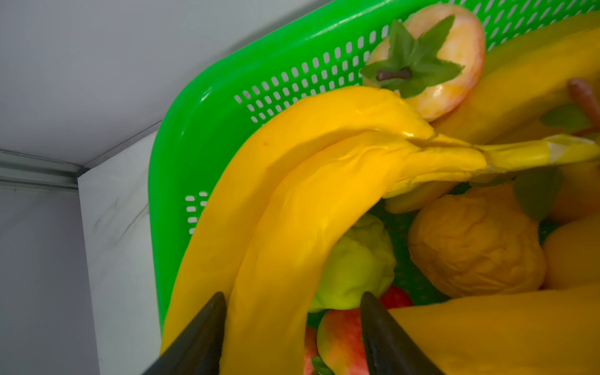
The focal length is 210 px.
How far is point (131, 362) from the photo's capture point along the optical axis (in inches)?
9.62

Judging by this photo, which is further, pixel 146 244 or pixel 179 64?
pixel 146 244

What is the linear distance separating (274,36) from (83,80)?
21.2cm

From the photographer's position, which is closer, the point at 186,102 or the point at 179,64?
the point at 186,102

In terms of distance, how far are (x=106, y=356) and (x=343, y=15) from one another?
0.413m

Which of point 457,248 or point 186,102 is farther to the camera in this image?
point 186,102

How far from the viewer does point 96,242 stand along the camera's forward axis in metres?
0.280

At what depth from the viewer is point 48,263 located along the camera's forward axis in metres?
0.265

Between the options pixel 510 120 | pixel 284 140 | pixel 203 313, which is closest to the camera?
pixel 203 313

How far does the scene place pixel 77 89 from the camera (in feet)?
0.682

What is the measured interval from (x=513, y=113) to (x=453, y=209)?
0.191ft

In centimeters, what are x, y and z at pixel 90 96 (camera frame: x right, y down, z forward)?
(-22.5, -9.2, 22.0)

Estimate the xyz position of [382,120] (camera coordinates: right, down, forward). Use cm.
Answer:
(3.7, -2.8, 9.6)

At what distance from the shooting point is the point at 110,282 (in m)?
0.266

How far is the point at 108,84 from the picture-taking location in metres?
0.214

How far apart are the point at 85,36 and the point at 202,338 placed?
24.5cm

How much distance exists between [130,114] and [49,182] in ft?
0.537

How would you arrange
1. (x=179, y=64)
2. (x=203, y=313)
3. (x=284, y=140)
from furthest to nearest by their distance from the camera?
(x=179, y=64)
(x=284, y=140)
(x=203, y=313)

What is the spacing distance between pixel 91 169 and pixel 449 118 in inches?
16.74

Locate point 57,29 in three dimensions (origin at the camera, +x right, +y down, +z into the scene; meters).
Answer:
(-0.193, -0.118, 0.161)

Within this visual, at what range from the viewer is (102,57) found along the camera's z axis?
0.620ft

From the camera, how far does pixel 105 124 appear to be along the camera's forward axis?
10.12 inches

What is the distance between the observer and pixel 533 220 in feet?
0.390
